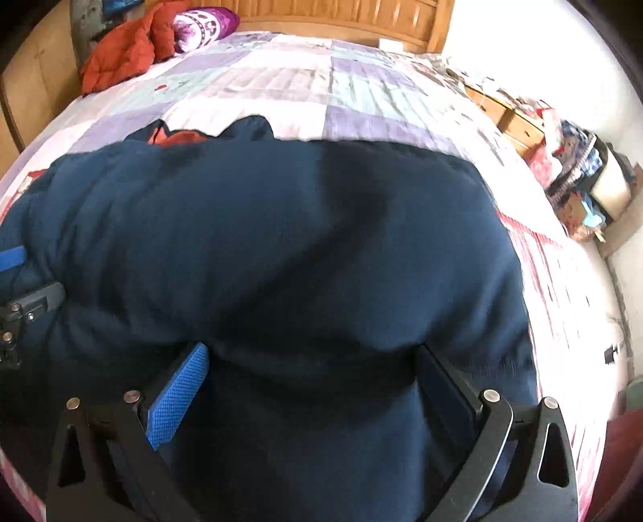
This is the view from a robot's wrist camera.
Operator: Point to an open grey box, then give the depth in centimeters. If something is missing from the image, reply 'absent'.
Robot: absent
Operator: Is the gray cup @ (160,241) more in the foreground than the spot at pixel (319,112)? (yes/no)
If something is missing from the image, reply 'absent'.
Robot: absent
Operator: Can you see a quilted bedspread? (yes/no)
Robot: Yes.
